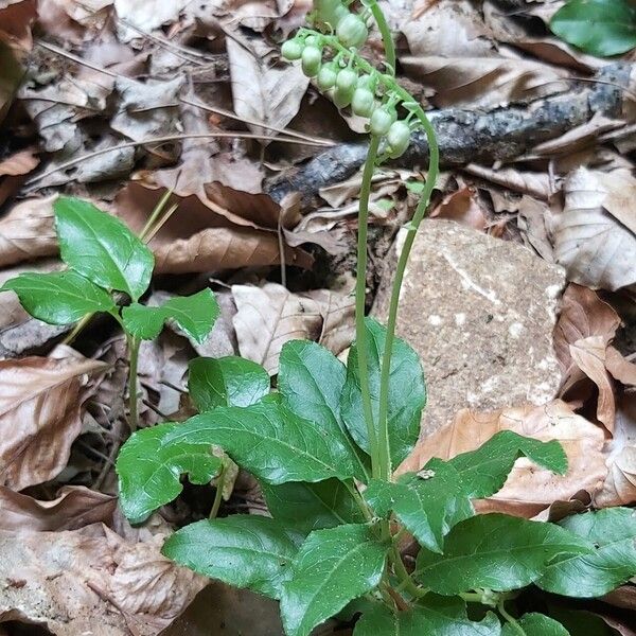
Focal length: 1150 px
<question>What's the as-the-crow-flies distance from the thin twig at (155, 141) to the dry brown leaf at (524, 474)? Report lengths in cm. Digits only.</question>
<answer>17.9</answer>
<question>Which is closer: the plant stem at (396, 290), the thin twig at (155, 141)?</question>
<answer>plant stem</answer>
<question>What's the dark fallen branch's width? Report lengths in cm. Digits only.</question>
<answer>1.9</answer>
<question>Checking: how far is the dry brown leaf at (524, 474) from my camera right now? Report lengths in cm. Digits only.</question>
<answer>30.9</answer>
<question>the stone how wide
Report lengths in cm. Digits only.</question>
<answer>5.0</answer>
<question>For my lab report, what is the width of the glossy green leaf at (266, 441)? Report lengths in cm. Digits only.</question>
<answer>1.8</answer>
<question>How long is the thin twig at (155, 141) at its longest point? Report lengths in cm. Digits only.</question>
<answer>9.9</answer>
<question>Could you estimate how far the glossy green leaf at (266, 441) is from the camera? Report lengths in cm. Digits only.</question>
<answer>26.6</answer>
